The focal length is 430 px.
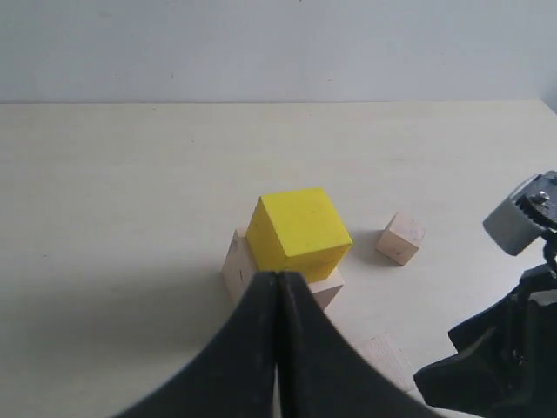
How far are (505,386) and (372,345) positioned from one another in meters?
0.158

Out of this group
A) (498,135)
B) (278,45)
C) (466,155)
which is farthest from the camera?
(498,135)

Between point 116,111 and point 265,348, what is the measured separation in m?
0.551

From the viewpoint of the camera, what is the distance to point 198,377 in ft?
0.224

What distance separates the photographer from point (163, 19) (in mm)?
513

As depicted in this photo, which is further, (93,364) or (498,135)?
(498,135)

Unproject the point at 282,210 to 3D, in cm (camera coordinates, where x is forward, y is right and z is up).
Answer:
(34.5, 0.5, -1.7)

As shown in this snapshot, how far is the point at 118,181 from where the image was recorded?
497mm

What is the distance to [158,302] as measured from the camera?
1.356ft

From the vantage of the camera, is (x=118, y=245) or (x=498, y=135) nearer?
(x=118, y=245)

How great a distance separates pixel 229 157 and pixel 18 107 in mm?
263

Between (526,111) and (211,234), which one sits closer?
(211,234)

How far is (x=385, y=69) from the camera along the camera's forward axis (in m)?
0.698

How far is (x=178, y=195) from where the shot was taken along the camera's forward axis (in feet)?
1.659

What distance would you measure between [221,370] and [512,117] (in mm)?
912

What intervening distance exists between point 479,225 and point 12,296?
0.569 metres

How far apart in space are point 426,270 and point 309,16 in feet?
1.184

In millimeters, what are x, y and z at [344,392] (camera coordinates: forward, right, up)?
(65, 10, -30)

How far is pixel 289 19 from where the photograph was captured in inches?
22.32

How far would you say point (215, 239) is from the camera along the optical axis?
0.478 metres

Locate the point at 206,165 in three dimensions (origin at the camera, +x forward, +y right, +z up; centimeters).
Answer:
(55.0, -9.0, 3.2)

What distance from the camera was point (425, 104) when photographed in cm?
79.1

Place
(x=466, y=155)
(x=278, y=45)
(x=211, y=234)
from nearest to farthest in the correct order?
(x=211, y=234), (x=278, y=45), (x=466, y=155)
